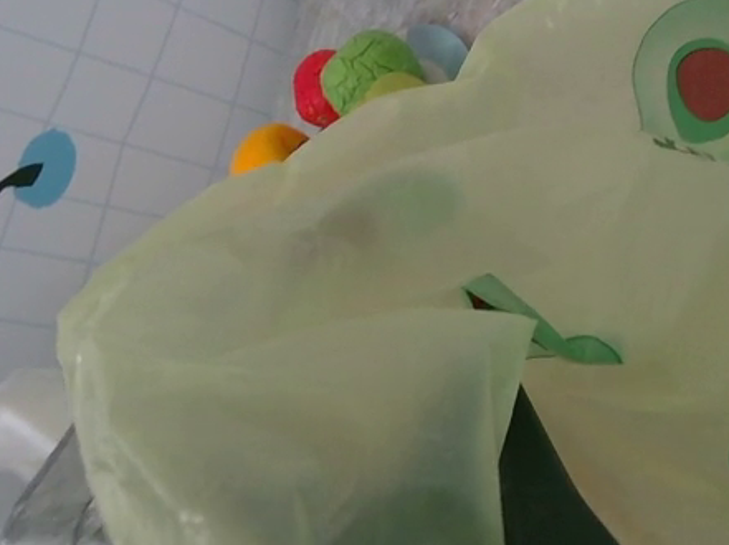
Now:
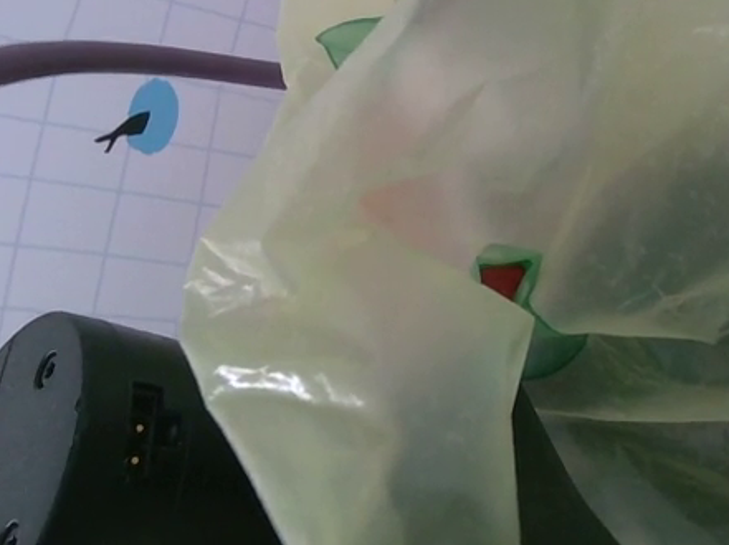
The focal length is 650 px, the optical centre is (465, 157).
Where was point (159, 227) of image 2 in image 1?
[41, 286]
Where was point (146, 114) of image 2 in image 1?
[38, 166]
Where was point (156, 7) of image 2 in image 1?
[61, 57]
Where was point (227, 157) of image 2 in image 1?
[124, 215]
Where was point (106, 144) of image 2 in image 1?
out of view
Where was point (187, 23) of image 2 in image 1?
[93, 76]
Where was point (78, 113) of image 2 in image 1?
out of view
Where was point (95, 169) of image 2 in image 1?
out of view
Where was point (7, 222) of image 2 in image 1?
out of view
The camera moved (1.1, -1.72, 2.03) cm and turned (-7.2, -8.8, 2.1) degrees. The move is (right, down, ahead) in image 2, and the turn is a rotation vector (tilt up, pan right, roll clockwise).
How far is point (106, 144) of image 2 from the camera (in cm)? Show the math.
Match in image 1: out of view, so can't triangulate
Depth by eye ≈ 69.0 cm
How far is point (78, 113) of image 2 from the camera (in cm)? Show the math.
Match in image 1: out of view, so can't triangulate
Depth by eye ≈ 67.6 cm
